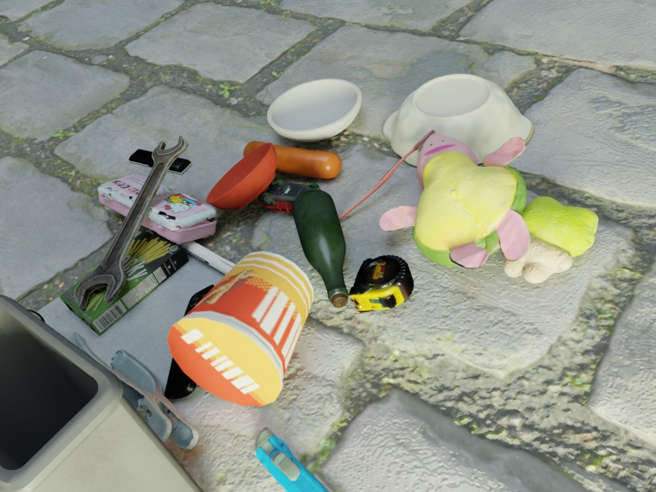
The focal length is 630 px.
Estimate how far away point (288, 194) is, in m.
0.829
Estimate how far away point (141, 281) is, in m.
0.805
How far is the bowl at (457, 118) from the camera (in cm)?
88.4
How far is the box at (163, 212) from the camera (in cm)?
88.0
